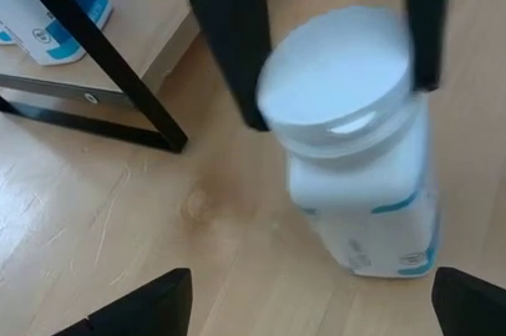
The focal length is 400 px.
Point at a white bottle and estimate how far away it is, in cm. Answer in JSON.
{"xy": [345, 113], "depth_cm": 9.0}
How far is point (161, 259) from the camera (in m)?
0.195
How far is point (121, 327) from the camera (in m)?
0.071
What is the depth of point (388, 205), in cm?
10.3
